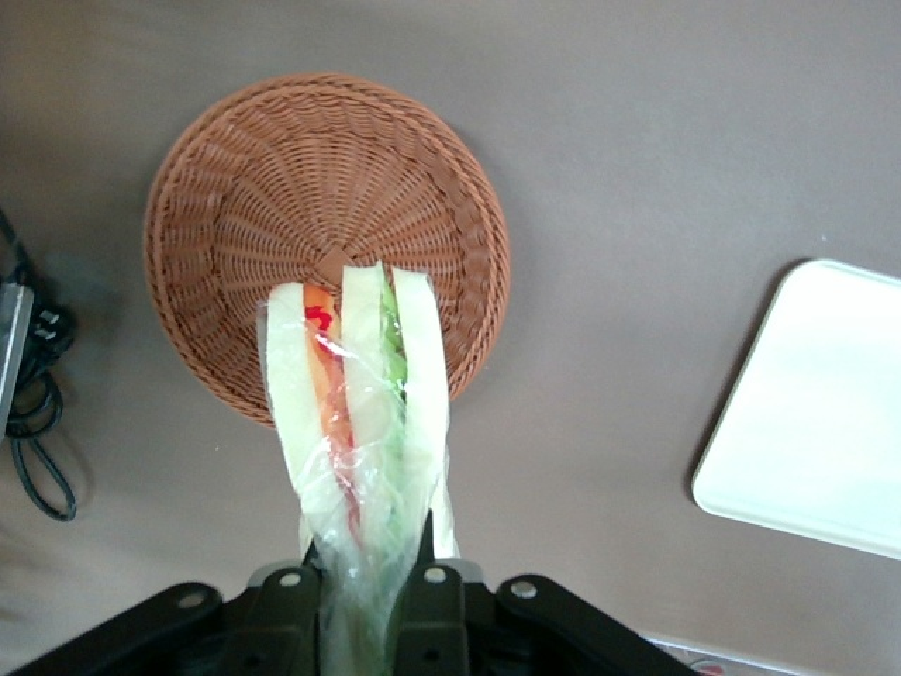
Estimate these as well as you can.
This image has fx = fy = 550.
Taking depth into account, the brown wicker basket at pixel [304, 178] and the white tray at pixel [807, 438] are 52.7 cm apart.
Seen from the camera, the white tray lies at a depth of 52.9 cm.
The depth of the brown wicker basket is 45.0 cm.
